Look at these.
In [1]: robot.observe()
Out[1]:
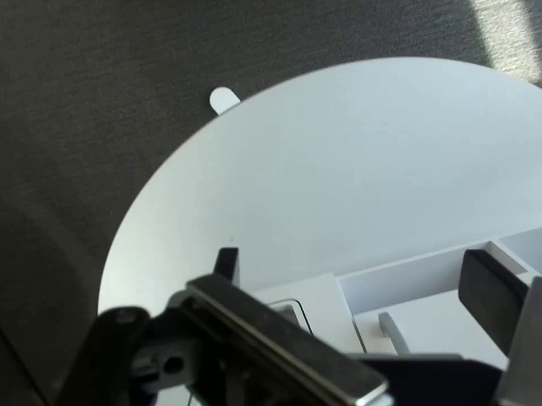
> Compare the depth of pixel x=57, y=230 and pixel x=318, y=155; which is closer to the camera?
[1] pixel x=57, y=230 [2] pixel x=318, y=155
[2] pixel x=318, y=155
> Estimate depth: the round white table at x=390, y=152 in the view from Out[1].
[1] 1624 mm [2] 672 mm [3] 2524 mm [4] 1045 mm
[2] 672 mm
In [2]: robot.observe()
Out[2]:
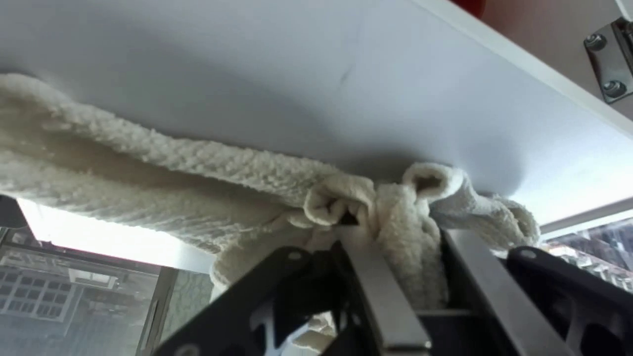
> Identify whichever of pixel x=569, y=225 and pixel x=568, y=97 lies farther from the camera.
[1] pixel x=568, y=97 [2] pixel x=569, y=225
[2] pixel x=569, y=225
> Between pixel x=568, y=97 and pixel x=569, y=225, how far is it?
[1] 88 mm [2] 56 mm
[1] 88 mm
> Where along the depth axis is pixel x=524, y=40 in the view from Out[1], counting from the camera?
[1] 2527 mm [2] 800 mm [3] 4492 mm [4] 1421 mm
[4] 1421 mm
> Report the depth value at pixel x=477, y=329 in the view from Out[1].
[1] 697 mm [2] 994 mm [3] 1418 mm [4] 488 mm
[4] 488 mm
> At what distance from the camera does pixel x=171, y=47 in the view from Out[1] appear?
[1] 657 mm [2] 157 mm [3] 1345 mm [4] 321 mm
[3] 1345 mm
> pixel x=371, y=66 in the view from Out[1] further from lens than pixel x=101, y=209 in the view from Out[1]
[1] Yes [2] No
[2] No
